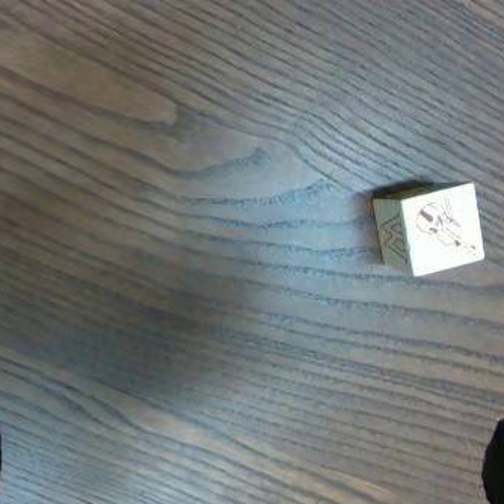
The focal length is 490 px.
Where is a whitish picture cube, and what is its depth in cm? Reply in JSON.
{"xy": [427, 216], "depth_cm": 18.8}
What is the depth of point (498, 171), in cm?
21.9
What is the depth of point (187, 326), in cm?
21.6
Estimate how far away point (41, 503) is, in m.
0.222
